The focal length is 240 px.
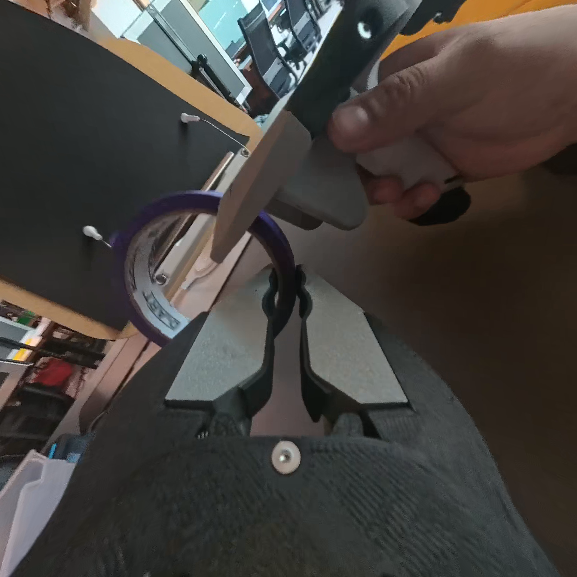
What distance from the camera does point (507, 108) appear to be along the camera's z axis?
102 mm

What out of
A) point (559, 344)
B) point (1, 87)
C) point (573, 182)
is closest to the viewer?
point (559, 344)

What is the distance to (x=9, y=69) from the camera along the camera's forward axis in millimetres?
269

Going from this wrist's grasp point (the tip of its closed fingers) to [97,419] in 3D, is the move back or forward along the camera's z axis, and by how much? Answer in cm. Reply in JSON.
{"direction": "forward", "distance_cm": 23.2}

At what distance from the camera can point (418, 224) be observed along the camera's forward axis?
16.2cm

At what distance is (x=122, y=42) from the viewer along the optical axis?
0.308 meters

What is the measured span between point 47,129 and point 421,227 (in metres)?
0.396

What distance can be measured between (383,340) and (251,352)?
45 millimetres

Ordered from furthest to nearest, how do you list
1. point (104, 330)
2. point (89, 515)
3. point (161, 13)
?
1. point (161, 13)
2. point (104, 330)
3. point (89, 515)

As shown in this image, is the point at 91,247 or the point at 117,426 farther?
the point at 91,247

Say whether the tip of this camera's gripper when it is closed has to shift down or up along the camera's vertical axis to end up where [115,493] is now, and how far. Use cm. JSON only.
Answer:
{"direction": "down", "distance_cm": 5.3}

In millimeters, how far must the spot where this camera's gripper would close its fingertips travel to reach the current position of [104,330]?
210

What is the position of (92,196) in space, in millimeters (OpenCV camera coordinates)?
(-210, -99, 259)

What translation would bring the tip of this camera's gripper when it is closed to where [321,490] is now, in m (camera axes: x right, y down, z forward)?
(0.006, 0.052, -0.107)

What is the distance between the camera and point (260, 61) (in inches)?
85.57

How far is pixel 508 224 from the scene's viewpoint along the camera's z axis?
16.1 centimetres

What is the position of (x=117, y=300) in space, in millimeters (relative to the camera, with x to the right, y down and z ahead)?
(-174, 13, 247)

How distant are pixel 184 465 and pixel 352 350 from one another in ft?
0.178

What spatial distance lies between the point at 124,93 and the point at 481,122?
379 millimetres

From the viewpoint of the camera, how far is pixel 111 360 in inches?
18.85

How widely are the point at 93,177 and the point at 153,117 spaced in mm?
106

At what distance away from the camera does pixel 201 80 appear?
74.0 cm

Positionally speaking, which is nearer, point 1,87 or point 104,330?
point 104,330

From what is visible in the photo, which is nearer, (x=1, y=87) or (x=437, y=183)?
(x=437, y=183)

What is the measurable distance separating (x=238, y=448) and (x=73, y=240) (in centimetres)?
29.7

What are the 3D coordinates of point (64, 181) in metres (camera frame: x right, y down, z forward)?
(-0.235, -0.113, 0.255)

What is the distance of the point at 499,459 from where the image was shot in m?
0.111
